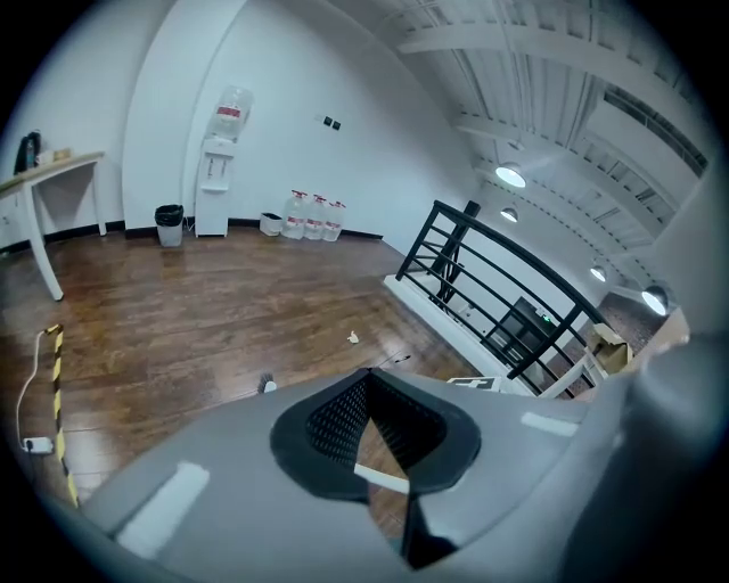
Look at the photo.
Is the crumpled white scrap at 353,336 nearer to the point the photo was taken from than the surface at 326,136? Return JSON.
Answer:
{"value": true}
Not the pixel distance, the real one: how far is the crumpled white scrap at 353,336 from the surface at 326,136? Give it in m. Return JSON.
Answer:
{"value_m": 2.1}
Could you estimate how far the surface at 352,191 is from the camera? Give it in m. Return JSON.
Answer:
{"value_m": 2.3}
0.86 m — is the surface at 259,139 closer than that to the camera? Return JSON.
Answer:
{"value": false}
Is the distance from the camera to the surface at 231,319 smaller than the distance from the camera to the surface at 344,230? Return JSON.
Answer:
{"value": true}
Q: distance between the surface at 256,325 and the surface at 344,230? Give it in m. Return JSON.
Answer:
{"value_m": 2.1}
